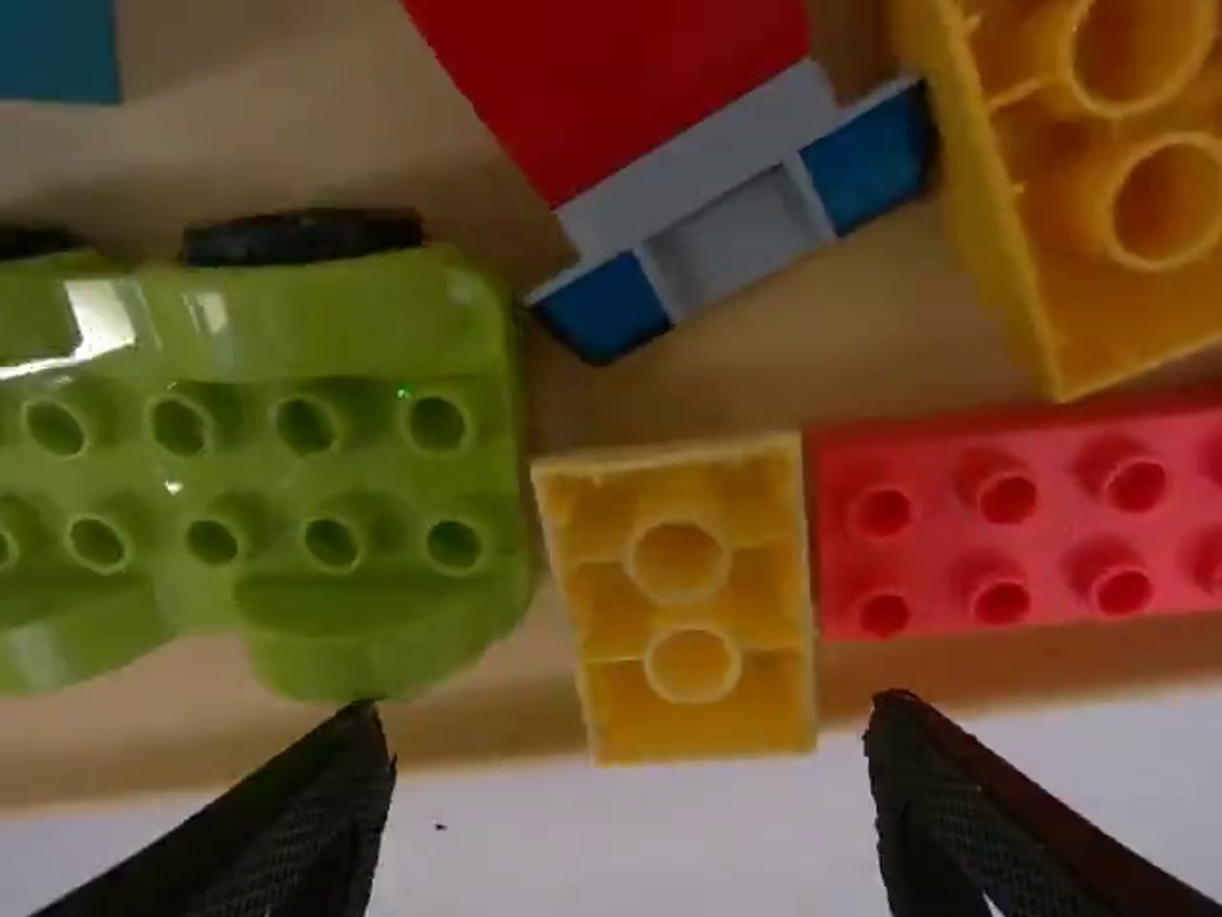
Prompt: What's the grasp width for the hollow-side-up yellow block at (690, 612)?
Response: 3.1 centimeters.

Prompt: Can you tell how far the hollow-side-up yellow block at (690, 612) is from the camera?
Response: 9.8 centimeters.

